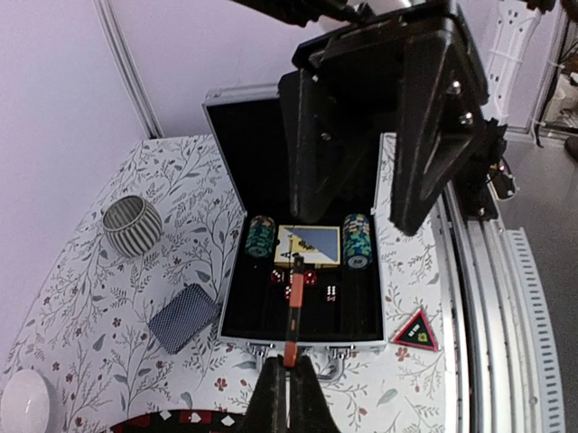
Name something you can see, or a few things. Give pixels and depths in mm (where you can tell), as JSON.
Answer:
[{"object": "ribbed cup", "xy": [132, 226], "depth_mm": 443}, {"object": "card box", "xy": [309, 244], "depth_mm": 433}, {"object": "deck", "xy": [183, 317], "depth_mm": 381}, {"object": "striped orange poker chip", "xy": [293, 307]}]

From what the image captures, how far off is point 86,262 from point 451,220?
26.06 inches

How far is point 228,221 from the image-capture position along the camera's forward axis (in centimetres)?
52.3

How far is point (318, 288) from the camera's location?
404 millimetres

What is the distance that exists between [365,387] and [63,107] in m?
0.731

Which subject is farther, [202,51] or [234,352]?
[202,51]

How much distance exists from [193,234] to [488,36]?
572mm

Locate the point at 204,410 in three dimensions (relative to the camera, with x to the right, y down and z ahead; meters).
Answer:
(-0.100, 0.241, 0.312)

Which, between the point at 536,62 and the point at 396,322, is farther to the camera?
the point at 536,62

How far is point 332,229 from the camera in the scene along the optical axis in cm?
44.8

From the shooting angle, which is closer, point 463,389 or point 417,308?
point 463,389

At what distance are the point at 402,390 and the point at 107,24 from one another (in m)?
0.919

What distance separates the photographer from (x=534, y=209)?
1.457 ft

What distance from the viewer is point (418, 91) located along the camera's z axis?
0.101 meters

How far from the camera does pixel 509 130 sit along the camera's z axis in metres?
0.601

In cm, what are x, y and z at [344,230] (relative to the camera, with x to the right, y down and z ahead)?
(8.3, 2.5, 43.7)

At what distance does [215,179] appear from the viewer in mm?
604

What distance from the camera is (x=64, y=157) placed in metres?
0.527
